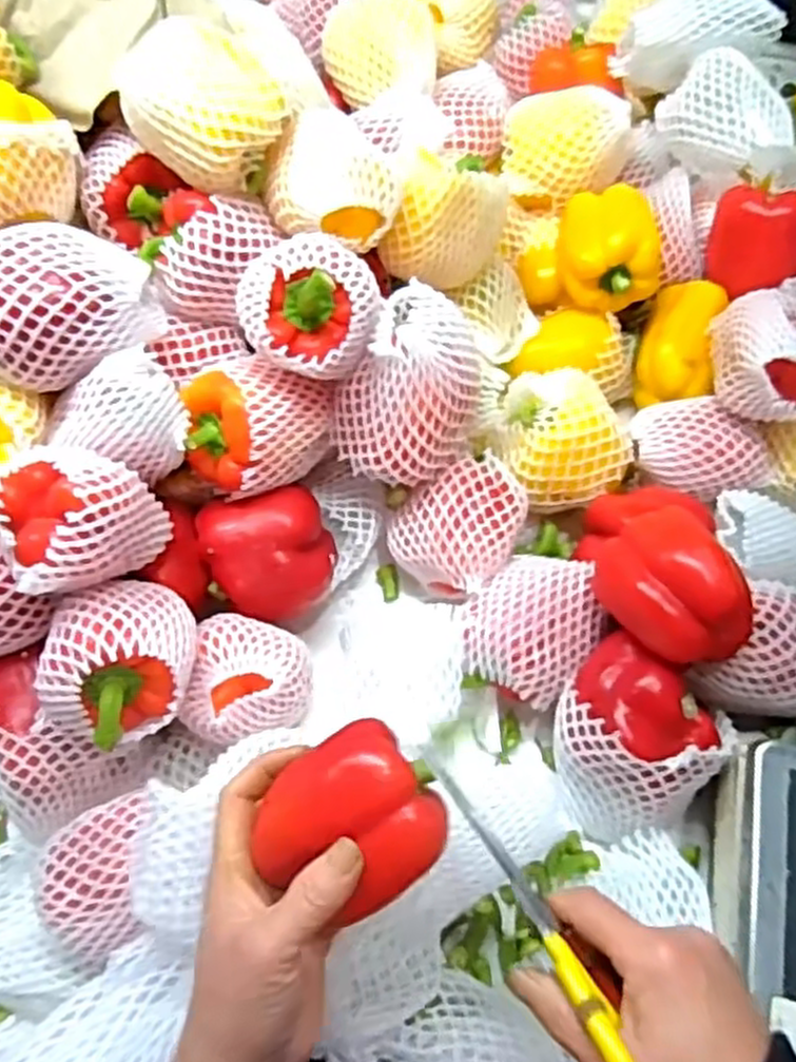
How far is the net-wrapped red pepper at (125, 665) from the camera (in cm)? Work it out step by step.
Edges: (115, 581), (115, 748)
Physical size ≈ 10.3 cm
Apparent size = 748 - 581 = 167 px
Focal length ≈ 800 px
Depth = focal length * physical size / apparent size = 800 * 10.3 / 167 = 49.3 cm
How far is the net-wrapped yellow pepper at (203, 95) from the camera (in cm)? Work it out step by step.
Edges: (134, 47), (268, 157)
Physical size ≈ 11.6 cm
Apparent size = sqrt((268 - 134)^2 + (157 - 47)^2) = 173 px
Depth = focal length * physical size / apparent size = 800 * 11.6 / 173 = 53.6 cm
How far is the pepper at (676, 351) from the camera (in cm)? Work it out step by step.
Edges: (691, 280), (669, 401)
Physical size ≈ 10.4 cm
Apparent size = sqrt((691 - 669)^2 + (401 - 280)^2) = 123 px
Depth = focal length * physical size / apparent size = 800 * 10.4 / 123 = 67.6 cm
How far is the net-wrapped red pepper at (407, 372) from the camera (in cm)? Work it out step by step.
Edges: (414, 280), (412, 488)
Physical size ≈ 14.8 cm
Apparent size = sqrt((414 - 412)^2 + (488 - 280)^2) = 208 px
Depth = focal length * physical size / apparent size = 800 * 14.8 / 208 = 56.9 cm
